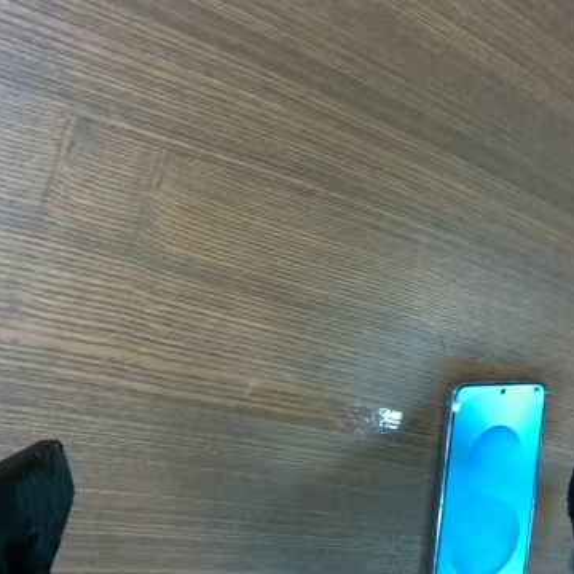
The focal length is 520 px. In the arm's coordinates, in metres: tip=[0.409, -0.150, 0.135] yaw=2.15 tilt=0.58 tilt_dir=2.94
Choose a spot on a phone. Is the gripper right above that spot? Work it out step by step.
Phone: at (490, 456)
Spot straight below the gripper: (187, 345)
Offset right in the image ~ 0.169 m
Offset up in the image ~ -0.075 m
Image right, in the arm's axes = (cos(yaw), sin(yaw)) = (cos(2.15), sin(2.15)) = (-0.547, 0.837)
Image up, in the arm's axes = (-sin(yaw), cos(yaw)) = (-0.837, -0.547)
Move = offset right * image right + offset up * image up = 0.169 * (-0.547, 0.837) + (-0.075) * (-0.837, -0.547) = (-0.030, 0.182) m
Goal = tip + move = (0.409, -0.150) + (-0.030, 0.182) = (0.379, 0.032) m
Distance to move = sqrt((-0.030)**2 + 0.182**2) = 0.184 m
Lined up (within 0.02 m)? 0.184 >= 0.02, so no
